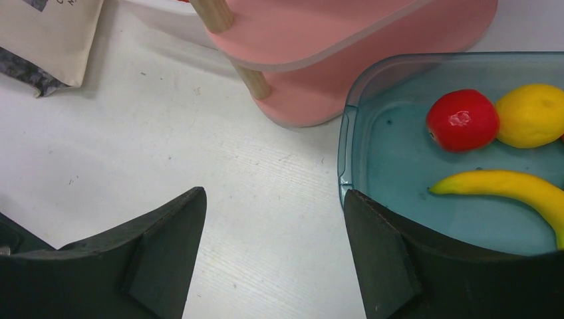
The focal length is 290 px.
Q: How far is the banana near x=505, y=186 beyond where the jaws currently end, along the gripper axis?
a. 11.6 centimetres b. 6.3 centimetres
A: a.
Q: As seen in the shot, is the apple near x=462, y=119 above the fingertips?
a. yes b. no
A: a.
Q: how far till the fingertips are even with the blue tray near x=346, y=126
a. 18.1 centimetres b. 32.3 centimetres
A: a.
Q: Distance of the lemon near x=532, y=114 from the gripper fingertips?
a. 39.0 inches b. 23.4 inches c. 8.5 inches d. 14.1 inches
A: d.
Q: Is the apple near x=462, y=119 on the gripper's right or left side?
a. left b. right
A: b.
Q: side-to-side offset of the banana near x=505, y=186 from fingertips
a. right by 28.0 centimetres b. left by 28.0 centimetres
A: a.
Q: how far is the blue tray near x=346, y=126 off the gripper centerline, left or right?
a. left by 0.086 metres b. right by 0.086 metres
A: b.
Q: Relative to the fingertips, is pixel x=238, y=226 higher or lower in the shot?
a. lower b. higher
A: a.
